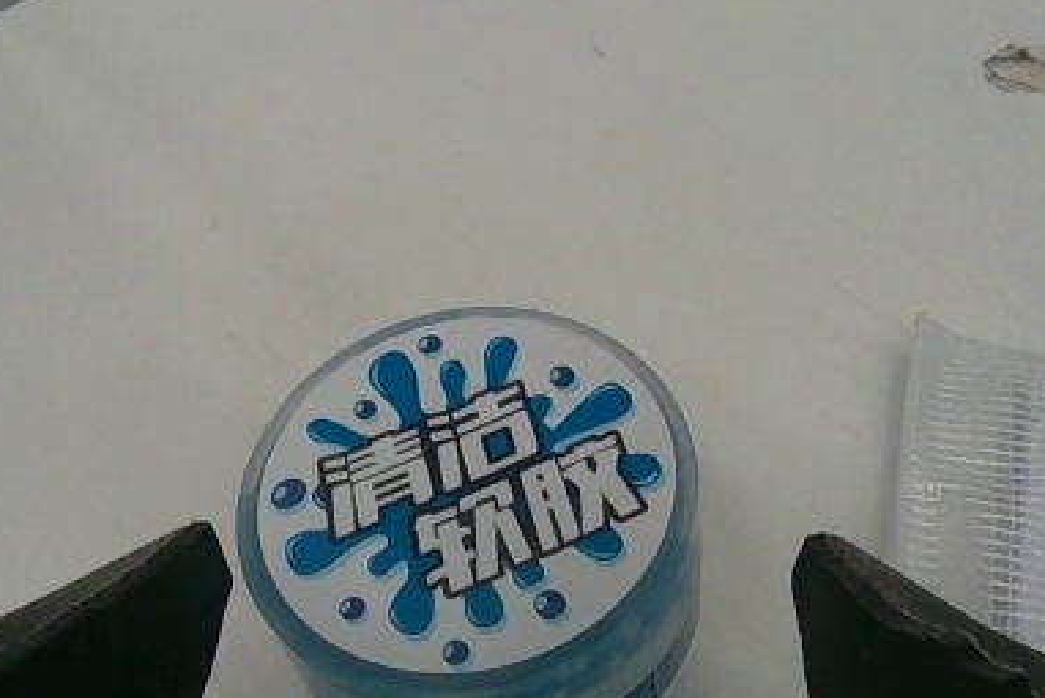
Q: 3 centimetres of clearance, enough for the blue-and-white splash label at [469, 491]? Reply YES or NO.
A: NO.
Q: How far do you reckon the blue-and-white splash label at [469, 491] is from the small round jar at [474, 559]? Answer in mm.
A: approx 11 millimetres
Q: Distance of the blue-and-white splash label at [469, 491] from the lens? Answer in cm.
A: Looks like 14.4 centimetres.
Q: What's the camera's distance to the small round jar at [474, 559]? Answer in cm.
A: About 13.8 centimetres from the camera.
